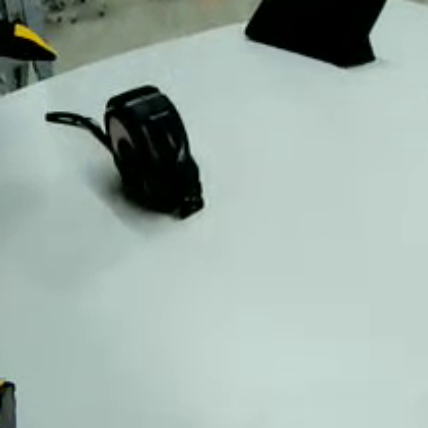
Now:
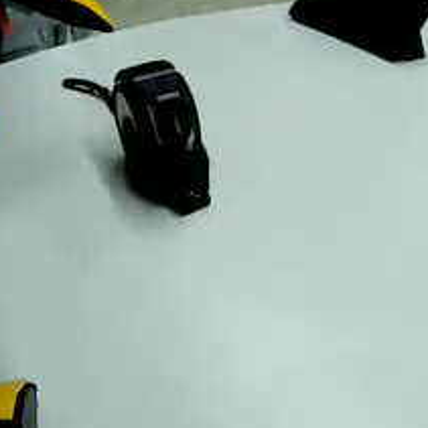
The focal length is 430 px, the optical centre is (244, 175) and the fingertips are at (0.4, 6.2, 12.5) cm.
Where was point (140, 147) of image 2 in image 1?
[137, 163]
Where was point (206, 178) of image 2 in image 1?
[198, 185]
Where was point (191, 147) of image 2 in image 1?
[182, 158]
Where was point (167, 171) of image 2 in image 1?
[163, 181]
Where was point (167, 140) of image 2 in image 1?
[162, 154]
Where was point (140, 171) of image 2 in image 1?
[138, 184]
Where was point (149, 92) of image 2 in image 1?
[141, 114]
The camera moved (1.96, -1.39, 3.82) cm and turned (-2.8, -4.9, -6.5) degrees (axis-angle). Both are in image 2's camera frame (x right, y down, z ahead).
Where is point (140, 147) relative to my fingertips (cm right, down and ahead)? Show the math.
In image 1: (137, 163)
Lens distortion: small
Without the rotation = (137, 163) rotated by (2.8, 4.9, 6.5) degrees = (178, 133)
Shift in x = 178 - 140 = 38 px
Pixels from centre = 178 - 244 = -66 px
Depth = (focal length * move right - pixels from centre * move ahead) / shift = (430 * 1.96 - (-66) * 3.82) / 38 = (842.8 - (-252.12)) / 38 = 1094.92 / 38 = 28.8 cm
Right of the camera ~ -7.1 cm
Down from the camera ~ -2.0 cm
Offset = (right, down, depth) - fingertips = (-7.1, -2.0, 28.8) - (0.4, 6.2, 12.5) = (-7.5, -8.2, 16.3) cm
Between the fingers? no
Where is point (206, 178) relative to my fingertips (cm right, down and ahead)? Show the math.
In image 1: (198, 185)
Lens distortion: small
Without the rotation = (198, 185) rotated by (2.8, 4.9, 6.5) degrees = (235, 161)
Shift in x = 235 - 206 = 29 px
Pixels from centre = 235 - 244 = -9 px
Depth = (focal length * move right - pixels from centre * move ahead) / shift = (430 * 1.96 - (-9) * 3.82) / 29 = (842.8 - (-34.38)) / 29 = 877.18 / 29 = 30.2 cm
Right of the camera = (x - centre x) * depth / focal length = (206 - 244) * 30.2 / 430 = -2.7 cm
Down from the camera = (y - centre y) * depth / focal length = (178 - 175) * 30.2 / 430 = 0.2 cm
Offset = (right, down, depth) - fingertips = (-2.7, 0.2, 30.2) - (0.4, 6.2, 12.5) = (-3.1, -6.0, 17.7) cm
Between the fingers? no
